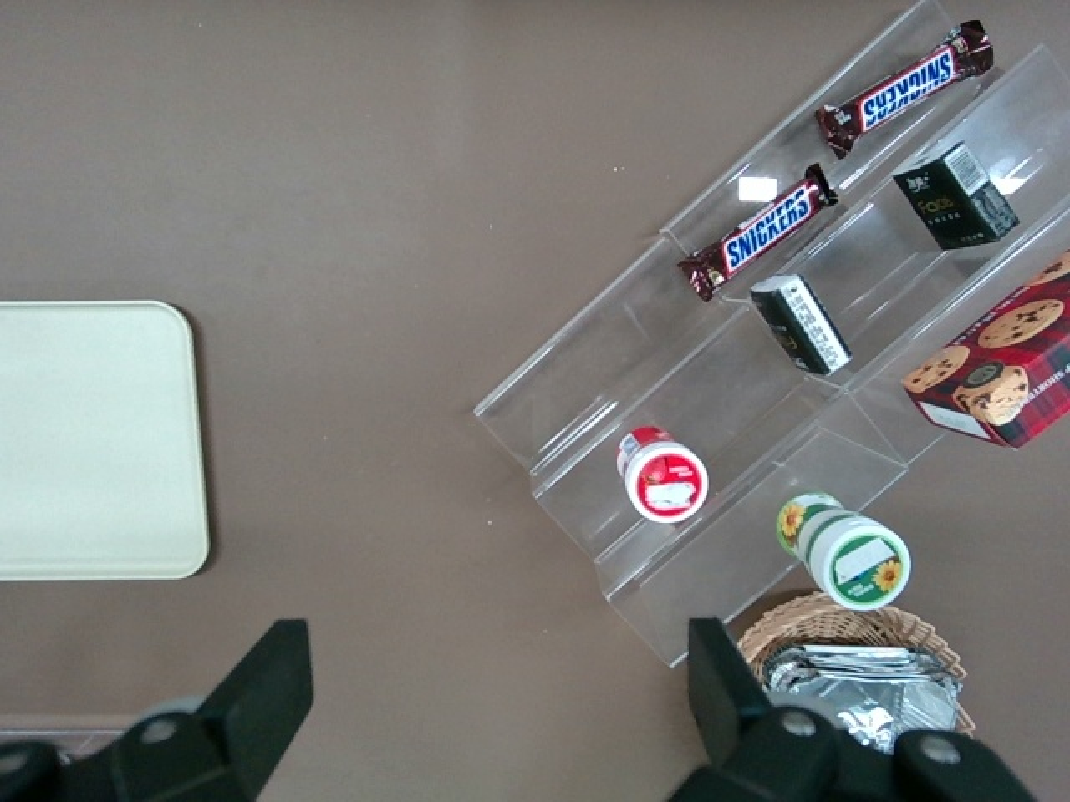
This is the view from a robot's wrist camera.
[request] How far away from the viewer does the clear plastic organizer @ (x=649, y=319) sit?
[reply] About 59.6 centimetres.
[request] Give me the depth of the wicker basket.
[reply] About 61.6 centimetres.
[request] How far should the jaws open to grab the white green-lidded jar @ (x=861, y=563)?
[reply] About 4.8 centimetres.
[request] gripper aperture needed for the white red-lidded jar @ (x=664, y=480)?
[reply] About 4.7 centimetres.
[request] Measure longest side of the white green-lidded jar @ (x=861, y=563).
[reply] About 9.3 centimetres.
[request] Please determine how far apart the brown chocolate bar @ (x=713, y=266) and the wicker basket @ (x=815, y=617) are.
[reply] About 34.4 centimetres.
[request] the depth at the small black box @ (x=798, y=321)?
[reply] About 42.7 centimetres.
